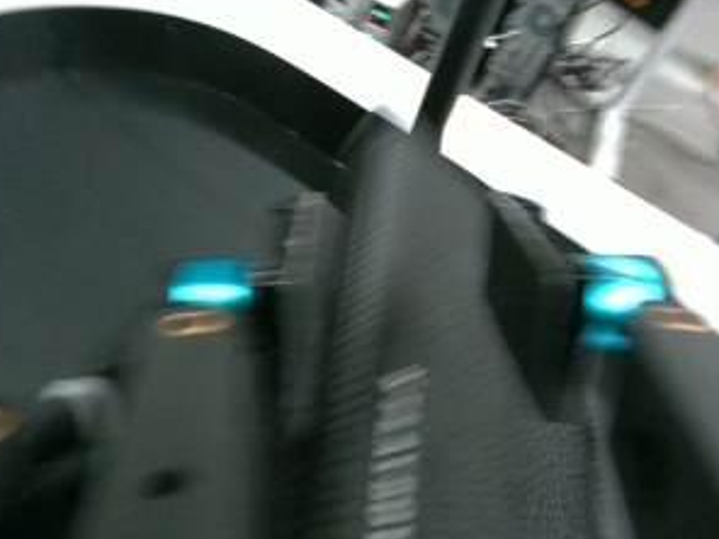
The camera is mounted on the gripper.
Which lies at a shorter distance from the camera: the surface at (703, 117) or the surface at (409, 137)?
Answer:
the surface at (409, 137)
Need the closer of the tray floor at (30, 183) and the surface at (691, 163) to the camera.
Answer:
the tray floor at (30, 183)
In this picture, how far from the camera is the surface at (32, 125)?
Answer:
approximately 192 mm
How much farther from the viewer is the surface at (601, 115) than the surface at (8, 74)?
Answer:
approximately 1358 mm
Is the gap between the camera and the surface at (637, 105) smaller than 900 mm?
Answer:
no
